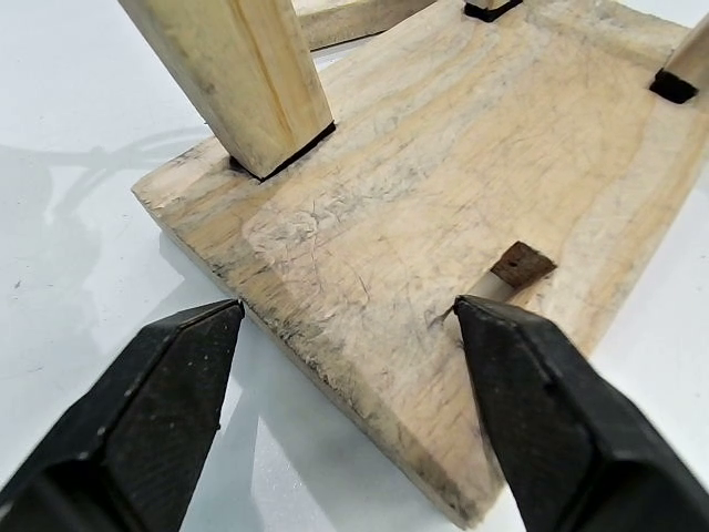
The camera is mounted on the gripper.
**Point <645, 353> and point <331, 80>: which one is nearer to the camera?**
Point <645, 353>

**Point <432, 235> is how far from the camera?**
109 mm

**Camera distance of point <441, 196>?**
116 mm

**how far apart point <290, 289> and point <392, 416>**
45 mm

